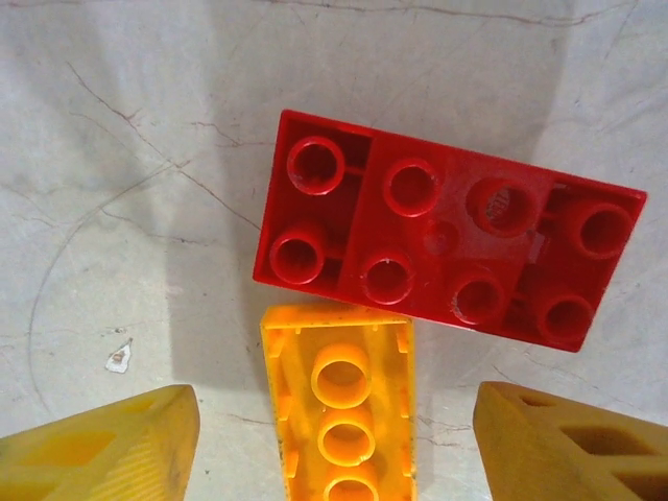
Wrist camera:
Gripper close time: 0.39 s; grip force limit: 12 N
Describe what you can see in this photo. A red plastic building brick and an orange-yellow one lie next to each other on a pale grey surface with thin dark veins or cracks. Two yellow gripper fingers reach in from the lower corners, and the orange-yellow brick runs off the bottom edge.
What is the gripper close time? The gripper close time is 0.39 s.
Tell me the distance from the camera to the orange lego near [339, 397]. around 9.1 cm
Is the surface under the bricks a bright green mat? No, the surface is pale grey with thin dark lines, not bright green.
please estimate depth for the red lego near [444, 245] around 7.1 cm
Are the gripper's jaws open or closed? The jaws are open, with a gap between them.
